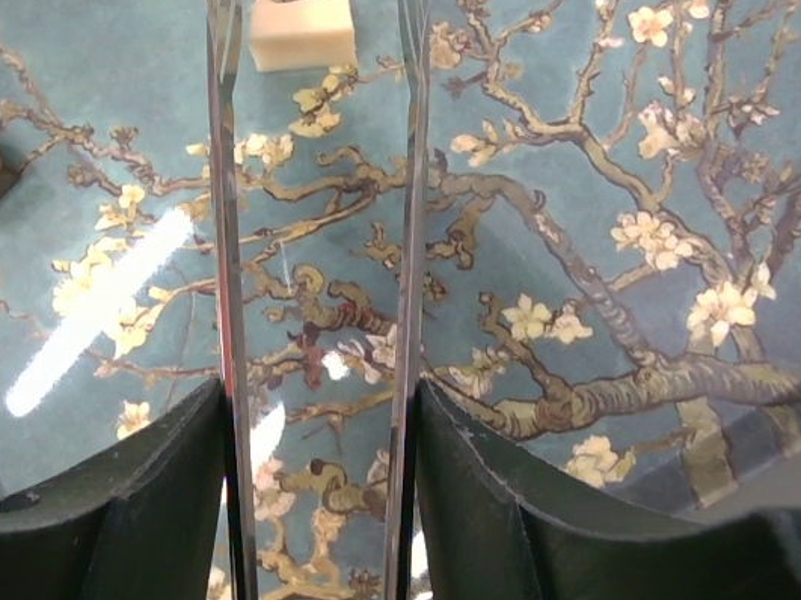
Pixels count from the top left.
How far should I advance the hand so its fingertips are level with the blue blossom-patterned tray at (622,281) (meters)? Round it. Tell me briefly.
0.06 m ahead.
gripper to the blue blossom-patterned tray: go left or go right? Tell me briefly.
It's right for the blue blossom-patterned tray.
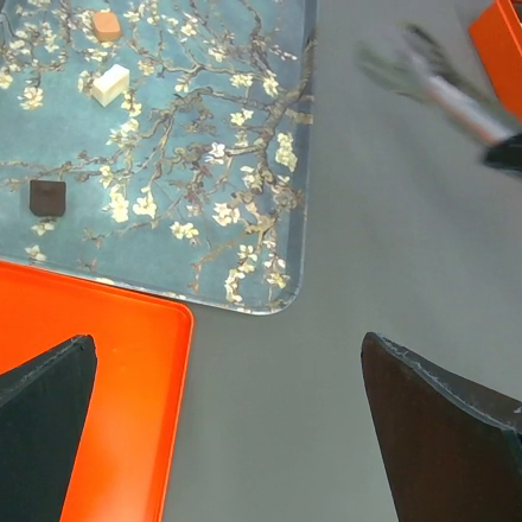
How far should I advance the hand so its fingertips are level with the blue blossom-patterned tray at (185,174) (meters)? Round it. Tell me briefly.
0.27 m ahead.
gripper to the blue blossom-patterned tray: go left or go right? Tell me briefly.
It's left for the blue blossom-patterned tray.
